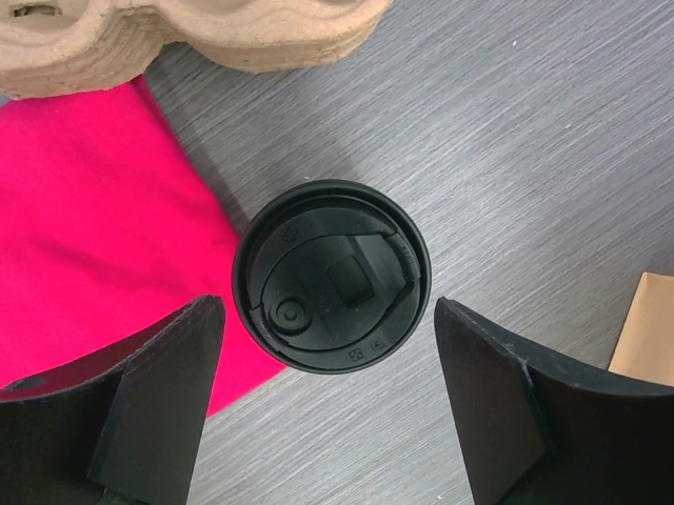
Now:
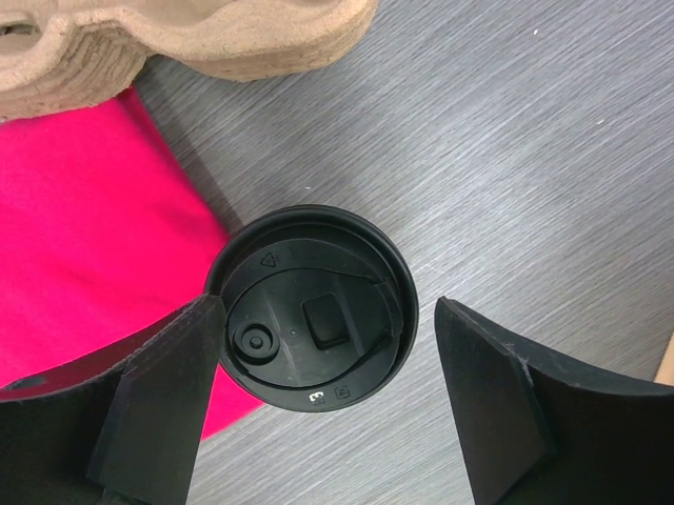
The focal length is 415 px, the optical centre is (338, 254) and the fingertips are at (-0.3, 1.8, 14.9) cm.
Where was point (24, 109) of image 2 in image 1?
[42, 88]
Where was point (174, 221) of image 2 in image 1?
[179, 205]
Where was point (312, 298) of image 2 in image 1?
[335, 262]
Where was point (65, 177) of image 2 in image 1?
[72, 159]
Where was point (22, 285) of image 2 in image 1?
[23, 269]
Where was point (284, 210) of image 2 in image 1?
[298, 188]
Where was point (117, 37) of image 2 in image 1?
[145, 23]
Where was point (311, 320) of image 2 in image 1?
[337, 282]
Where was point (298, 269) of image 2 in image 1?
[319, 238]
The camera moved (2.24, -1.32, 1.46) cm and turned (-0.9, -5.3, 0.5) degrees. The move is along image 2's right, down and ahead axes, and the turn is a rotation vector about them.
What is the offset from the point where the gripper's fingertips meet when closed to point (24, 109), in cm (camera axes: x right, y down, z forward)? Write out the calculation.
Match in image 1: (42, 88)
Lens distortion: small
With the camera's turn undone = (42, 88) rotated by (0.9, 5.3, -0.5) degrees = (94, 93)
Disparity in x = 94 - 24 = 70 px
Pixels from centre = 94 - 338 = -244 px
Depth = (focal length · move right - pixels from centre · move ahead) / disparity = (415 · 2.24 - (-244) · 1.46) / 70 = (929.6 - (-356.24)) / 70 = 1285.84 / 70 = 18.4 cm
Right of the camera ≈ -14.1 cm
Down from the camera ≈ -6.5 cm
From the fingertips = (right, down, depth) - fingertips = (-14.1, -6.5, 18.4) - (-0.3, 1.8, 14.9) = (-13.8, -8.3, 3.5) cm
Would closing now pinch that exact spot? no
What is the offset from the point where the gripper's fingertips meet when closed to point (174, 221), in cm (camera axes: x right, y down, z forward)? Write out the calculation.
Match in image 1: (179, 205)
Lens distortion: small
With the camera's turn undone = (179, 205) rotated by (0.9, 5.3, -0.5) degrees = (221, 201)
Disparity in x = 221 - 174 = 47 px
Pixels from centre = 221 - 338 = -117 px
Depth = (focal length · move right - pixels from centre · move ahead) / disparity = (415 · 2.24 - (-117) · 1.46) / 47 = (929.6 - (-170.82)) / 47 = 1100.42 / 47 = 23.4 cm
Right of the camera = (x - centre x) · depth / focal length = (174 - 338) · 23.4 / 415 = -9.2 cm
Down from the camera = (y - centre y) · depth / focal length = (221 - 254) · 23.4 / 415 = -1.9 cm
From the fingertips = (right, down, depth) - fingertips = (-9.2, -1.9, 23.4) - (-0.3, 1.8, 14.9) = (-8.9, -3.7, 8.5) cm
Would closing now pinch that exact spot? no
